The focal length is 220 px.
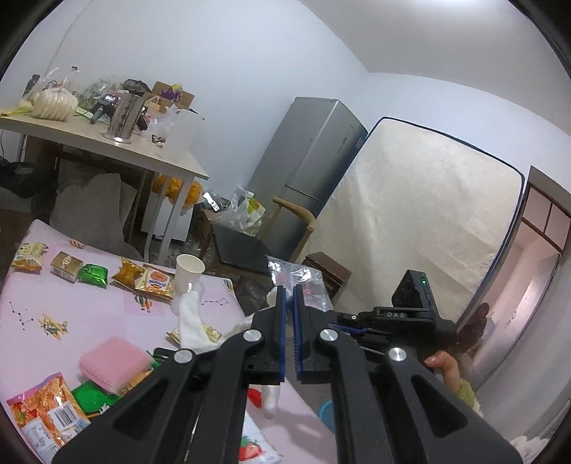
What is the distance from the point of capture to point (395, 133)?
156.6 centimetres

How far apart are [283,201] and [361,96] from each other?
1.98 meters

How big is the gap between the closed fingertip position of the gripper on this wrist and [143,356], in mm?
307

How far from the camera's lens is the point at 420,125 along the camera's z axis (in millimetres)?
1446

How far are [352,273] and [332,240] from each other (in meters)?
0.33

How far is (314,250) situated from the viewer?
1833 mm

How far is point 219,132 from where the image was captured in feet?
5.80

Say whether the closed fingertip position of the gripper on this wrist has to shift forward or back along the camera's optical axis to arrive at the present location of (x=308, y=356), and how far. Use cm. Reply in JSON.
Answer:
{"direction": "back", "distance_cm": 5.9}

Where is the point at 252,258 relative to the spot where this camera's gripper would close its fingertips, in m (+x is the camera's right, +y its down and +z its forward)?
(-0.159, 0.049, 0.911)

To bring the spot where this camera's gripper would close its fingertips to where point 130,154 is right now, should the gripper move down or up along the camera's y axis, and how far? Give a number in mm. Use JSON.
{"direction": "up", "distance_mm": 295}

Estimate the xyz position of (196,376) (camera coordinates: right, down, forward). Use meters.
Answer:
(-0.030, 0.046, 0.060)

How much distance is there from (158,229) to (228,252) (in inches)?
31.94

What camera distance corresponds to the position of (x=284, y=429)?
284 mm

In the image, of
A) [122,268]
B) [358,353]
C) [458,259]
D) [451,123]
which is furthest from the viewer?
[451,123]

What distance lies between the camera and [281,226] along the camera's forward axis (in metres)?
1.91

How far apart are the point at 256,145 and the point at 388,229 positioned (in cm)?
145.1

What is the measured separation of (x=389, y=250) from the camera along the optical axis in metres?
1.42

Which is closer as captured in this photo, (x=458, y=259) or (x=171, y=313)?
(x=171, y=313)

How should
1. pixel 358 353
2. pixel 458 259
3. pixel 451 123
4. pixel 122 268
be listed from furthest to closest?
pixel 451 123 → pixel 458 259 → pixel 122 268 → pixel 358 353

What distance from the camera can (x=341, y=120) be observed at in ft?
5.35

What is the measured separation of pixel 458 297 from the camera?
1047 millimetres

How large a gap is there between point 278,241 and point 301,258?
0.836 feet

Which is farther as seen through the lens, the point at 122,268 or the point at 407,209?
the point at 407,209

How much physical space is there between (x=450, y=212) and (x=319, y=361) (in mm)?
1591

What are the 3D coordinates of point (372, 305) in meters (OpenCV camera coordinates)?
(0.615, 0.459, 1.419)

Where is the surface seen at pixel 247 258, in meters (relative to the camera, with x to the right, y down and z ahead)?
(-0.177, 0.081, 1.012)

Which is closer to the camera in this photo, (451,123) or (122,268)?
(122,268)
